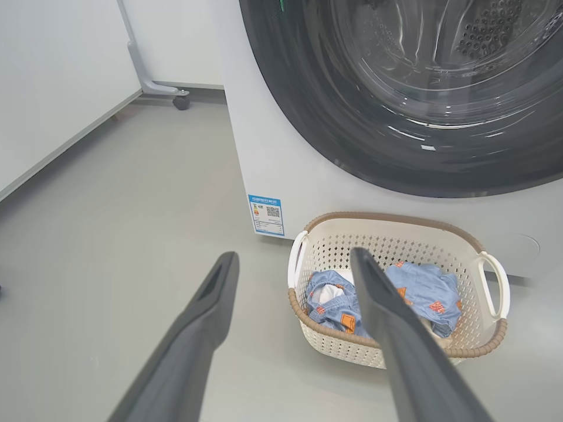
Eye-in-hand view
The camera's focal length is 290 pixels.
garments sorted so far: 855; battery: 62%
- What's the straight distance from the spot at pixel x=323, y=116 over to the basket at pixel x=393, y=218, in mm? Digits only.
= 220
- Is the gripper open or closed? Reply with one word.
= Open
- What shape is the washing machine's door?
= Round
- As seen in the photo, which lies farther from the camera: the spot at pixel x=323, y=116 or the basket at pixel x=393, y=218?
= basket
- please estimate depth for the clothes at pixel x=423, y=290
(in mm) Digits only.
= 427
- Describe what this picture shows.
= A two-fingered gripper is above a grey floor, near a cream basket holding blue clothes in front of a white front-loading washing machine.
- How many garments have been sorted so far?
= 855 garments
